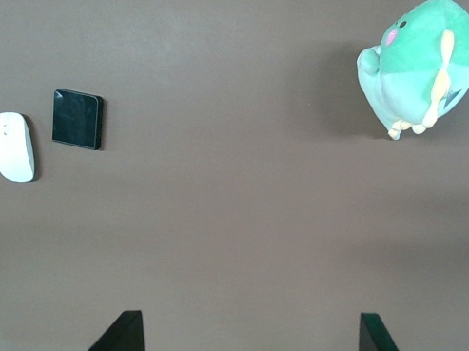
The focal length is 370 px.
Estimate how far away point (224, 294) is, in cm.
63.5
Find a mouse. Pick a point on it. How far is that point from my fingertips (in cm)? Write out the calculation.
Where the fingertips would meet: at (255, 321), depth ~ 16.4 cm
Mouse: at (11, 141), depth ~ 58.4 cm
Forward = object depth - fingertip depth = 58.4 - 16.4 = 42.0 cm
Right of the fingertips ~ -41.7 cm
Down from the fingertips ~ -13.5 cm
Total distance = sqrt(forward**2 + right**2 + down**2) = sqrt(42.0**2 + (-41.7)**2 + (-13.5)**2) = 60.7 cm
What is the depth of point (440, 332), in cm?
61.9
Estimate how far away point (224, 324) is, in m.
0.648
